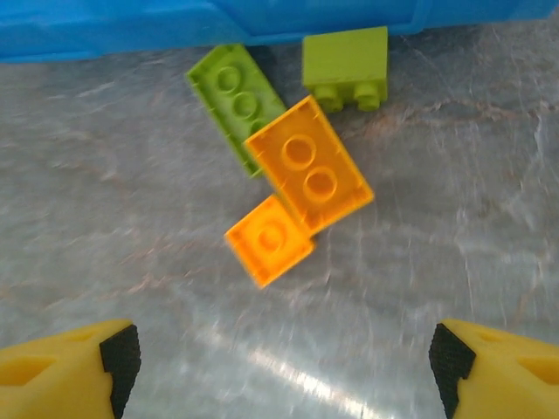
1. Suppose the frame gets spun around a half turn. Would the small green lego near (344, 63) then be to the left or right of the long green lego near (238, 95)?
left
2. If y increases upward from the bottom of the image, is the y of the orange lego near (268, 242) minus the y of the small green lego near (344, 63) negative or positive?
negative
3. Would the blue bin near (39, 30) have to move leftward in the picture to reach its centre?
no
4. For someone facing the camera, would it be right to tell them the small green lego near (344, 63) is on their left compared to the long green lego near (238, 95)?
yes
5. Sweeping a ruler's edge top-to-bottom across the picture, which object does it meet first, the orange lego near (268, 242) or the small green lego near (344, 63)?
the small green lego
